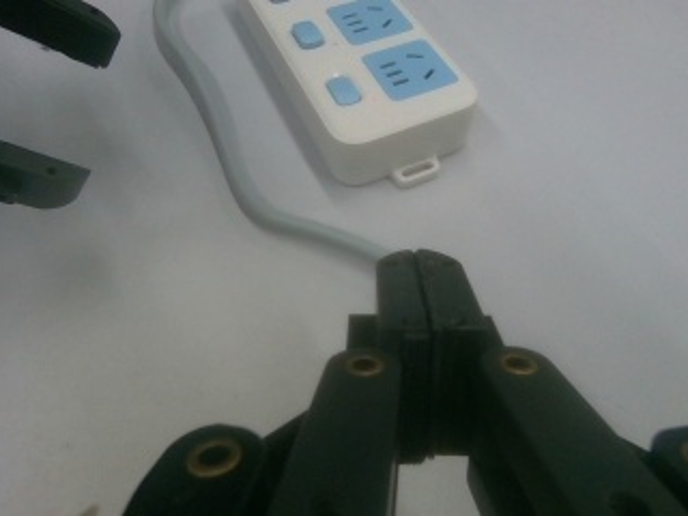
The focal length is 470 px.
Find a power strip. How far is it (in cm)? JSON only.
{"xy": [379, 91], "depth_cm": 20.6}
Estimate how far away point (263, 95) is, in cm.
24.5
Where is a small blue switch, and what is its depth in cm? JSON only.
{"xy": [306, 33], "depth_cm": 22.2}
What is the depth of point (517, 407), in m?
0.062
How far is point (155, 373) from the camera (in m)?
0.171
